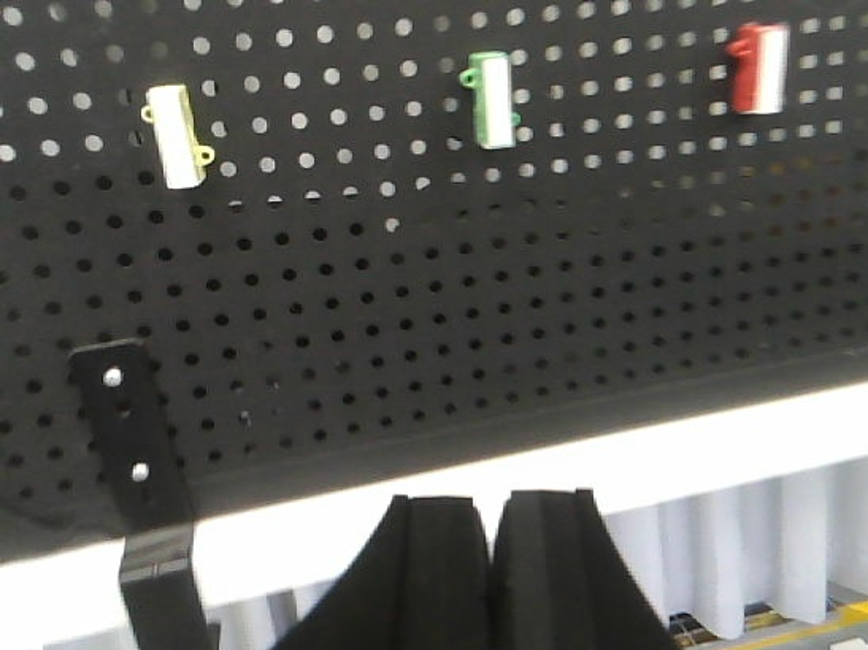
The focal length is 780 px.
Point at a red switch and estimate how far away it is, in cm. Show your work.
Location: (759, 46)
Endpoints: (737, 67), (786, 70)
Size in the image = √((786 - 737)² + (70 - 67)²) = 49 px
True size ≈ 2.1 cm
Distance = focal length × true size / size in the image = 780 × 2.1 / 49 = 33.4 cm
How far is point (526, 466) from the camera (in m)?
0.391
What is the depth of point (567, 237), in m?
0.364
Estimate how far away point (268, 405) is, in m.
0.354
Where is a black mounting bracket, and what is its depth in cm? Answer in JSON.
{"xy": [115, 379], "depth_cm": 33.1}
